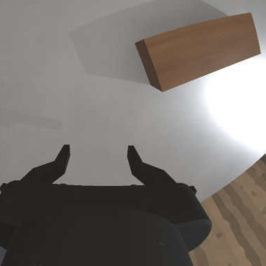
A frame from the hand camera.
- what is distance of the block seen at (197, 50) to the camera
Answer in millimetres.
- approximately 119mm
- what is distance of the spot at (200, 96) to the camera
Answer in millimetres.
- approximately 174mm
- what is distance of the spot at (101, 176) to the camera
Answer in millimetres.
- approximately 195mm
- what is distance of the spot at (28, 19) to the camera
Answer in millimetres.
- approximately 109mm
- what is distance of the spot at (251, 94) to the camera
Answer in millimetres.
- approximately 186mm
- what is distance of the spot at (123, 71) to the camera
Answer in millimetres.
- approximately 149mm
- Where along the depth axis is the spot at (258, 135), counting from the camera in millimetres?
- approximately 219mm
